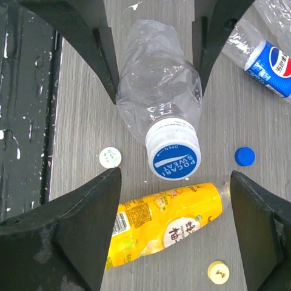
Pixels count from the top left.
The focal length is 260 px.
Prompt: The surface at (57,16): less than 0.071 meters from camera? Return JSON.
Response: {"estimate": false}

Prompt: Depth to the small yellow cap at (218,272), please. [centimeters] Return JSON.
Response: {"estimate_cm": 37.0}

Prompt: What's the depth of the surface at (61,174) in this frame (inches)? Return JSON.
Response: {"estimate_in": 14.6}

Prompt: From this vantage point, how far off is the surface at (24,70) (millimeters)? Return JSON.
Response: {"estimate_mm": 380}

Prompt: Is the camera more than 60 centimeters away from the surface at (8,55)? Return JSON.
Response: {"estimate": false}

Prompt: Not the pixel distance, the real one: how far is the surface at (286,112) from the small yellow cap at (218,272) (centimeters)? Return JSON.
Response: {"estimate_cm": 28.1}

